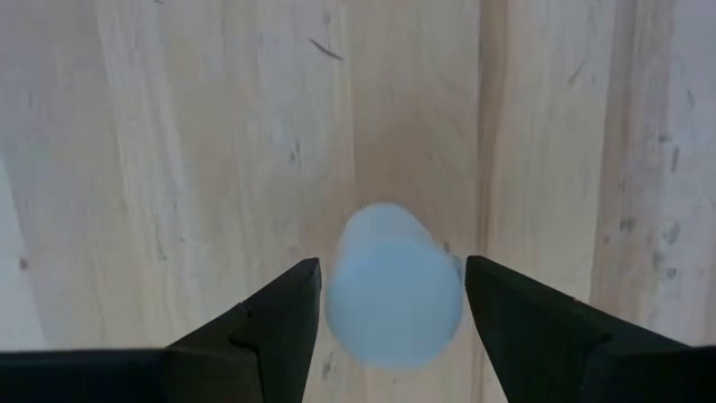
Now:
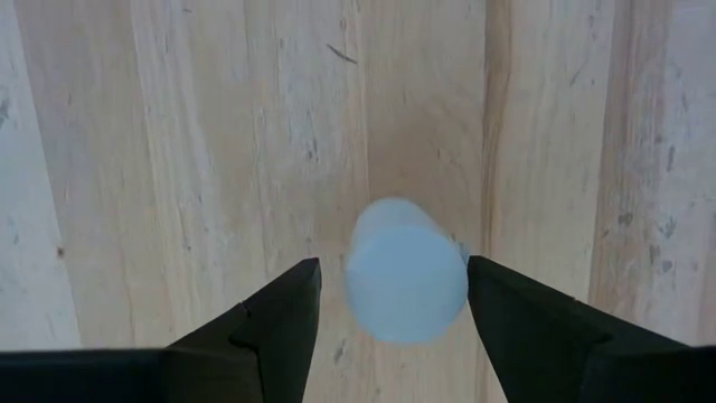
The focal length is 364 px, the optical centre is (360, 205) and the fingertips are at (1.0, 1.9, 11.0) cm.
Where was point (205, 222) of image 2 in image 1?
[181, 231]
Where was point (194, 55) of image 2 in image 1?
[166, 53]
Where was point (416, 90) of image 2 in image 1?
[406, 88]
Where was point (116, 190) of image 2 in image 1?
[84, 200]
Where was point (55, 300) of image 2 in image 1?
[18, 315]
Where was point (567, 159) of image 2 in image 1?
[567, 161]
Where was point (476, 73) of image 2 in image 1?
[469, 72]
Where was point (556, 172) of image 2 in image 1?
[555, 176]
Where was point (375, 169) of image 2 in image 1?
[363, 172]
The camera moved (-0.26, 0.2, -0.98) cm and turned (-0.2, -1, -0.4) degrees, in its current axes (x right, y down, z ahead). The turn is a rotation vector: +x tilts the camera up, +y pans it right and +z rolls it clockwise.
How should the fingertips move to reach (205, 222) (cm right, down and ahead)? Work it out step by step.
In image 1: (181, 231)
Lens distortion: small
With the camera's turn undone = (181, 231) rotated by (0.2, 1, 0.4) degrees = (189, 228)
Disparity in x = 189 - 205 = -16 px
Pixels from centre = 189 - 360 = -171 px
Depth = (focal length * move right - pixels from centre * move ahead) / disparity = (364 * (-0.26) - (-171) * (-0.98)) / (-16) = (-94.64 - 167.58) / (-16) = -262.22 / (-16) = 16.4 cm
Right of the camera = (x - centre x) * depth / focal length = (205 - 360) * 16.4 / 364 = -7.0 cm
Down from the camera = (y - centre y) * depth / focal length = (222 - 205) * 16.4 / 364 = 0.8 cm
Offset = (right, down, depth) - fingertips = (-7.0, 0.8, 16.4) - (1.0, 1.9, 11.0) = (-8.0, -1.1, 5.4) cm
Between the fingers? no
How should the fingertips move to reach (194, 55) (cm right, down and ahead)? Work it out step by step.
In image 1: (166, 53)
Lens distortion: small
With the camera's turn undone = (166, 53) rotated by (0.2, 1, 0.4) degrees = (175, 52)
Disparity in x = 175 - 194 = -19 px
Pixels from centre = 175 - 360 = -185 px
Depth = (focal length * move right - pixels from centre * move ahead) / disparity = (364 * (-0.26) - (-185) * (-0.98)) / (-19) = (-94.64 - 181.3) / (-19) = -275.94 / (-19) = 14.5 cm
Right of the camera ≈ -6.7 cm
Down from the camera ≈ -6.1 cm
Offset = (right, down, depth) - fingertips = (-6.7, -6.1, 14.5) - (1.0, 1.9, 11.0) = (-7.7, -8.0, 3.5) cm
Between the fingers? no
